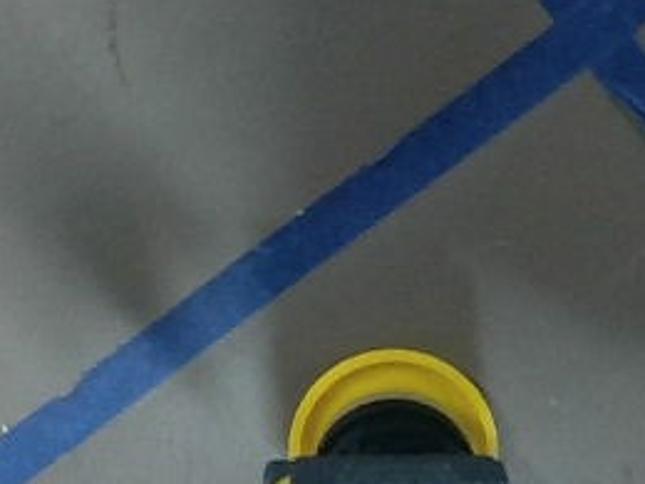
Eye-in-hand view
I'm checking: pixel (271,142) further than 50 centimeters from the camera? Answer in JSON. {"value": false}
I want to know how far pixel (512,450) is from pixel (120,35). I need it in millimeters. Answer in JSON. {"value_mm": 107}
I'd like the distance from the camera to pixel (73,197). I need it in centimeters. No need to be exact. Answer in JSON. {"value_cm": 21}
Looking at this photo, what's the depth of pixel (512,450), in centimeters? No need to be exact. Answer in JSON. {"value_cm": 22}
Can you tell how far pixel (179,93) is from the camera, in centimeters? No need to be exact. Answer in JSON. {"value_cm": 21}
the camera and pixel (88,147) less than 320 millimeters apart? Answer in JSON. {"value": true}
